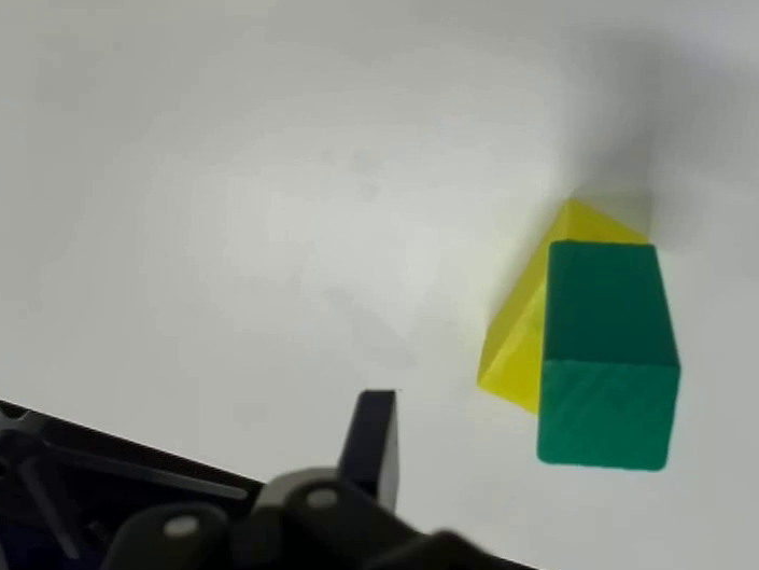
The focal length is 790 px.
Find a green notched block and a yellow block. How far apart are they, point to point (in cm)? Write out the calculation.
Green notched block: at (613, 372), depth ≈ 16.9 cm
Yellow block: at (512, 350), depth ≈ 24.0 cm
Gap across the image ≈ 1.7 cm
Depth gap = 24.0 - 16.9 = 7.1 cm
Total distance = √(gap across the image² + depth gap²) = √(1.7² + 7.1²) = 7.3 cm
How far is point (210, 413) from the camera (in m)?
0.305
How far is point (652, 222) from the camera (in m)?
0.245
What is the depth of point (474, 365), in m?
0.281
